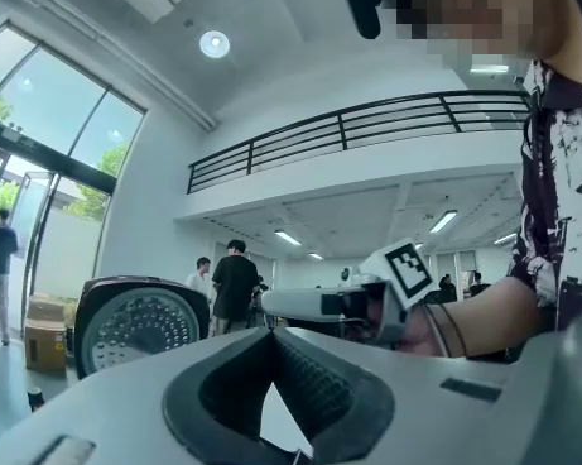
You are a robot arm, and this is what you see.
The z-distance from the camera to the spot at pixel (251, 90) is 3.57 metres.
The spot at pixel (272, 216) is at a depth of 3.82 metres.
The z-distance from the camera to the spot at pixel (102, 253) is 2.05 metres.
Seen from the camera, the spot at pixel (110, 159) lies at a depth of 2.34 metres.
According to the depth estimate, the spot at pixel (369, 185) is 2.20 metres from the camera.
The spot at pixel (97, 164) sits 2.14 metres from the camera.
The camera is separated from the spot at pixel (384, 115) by 2.38 metres.
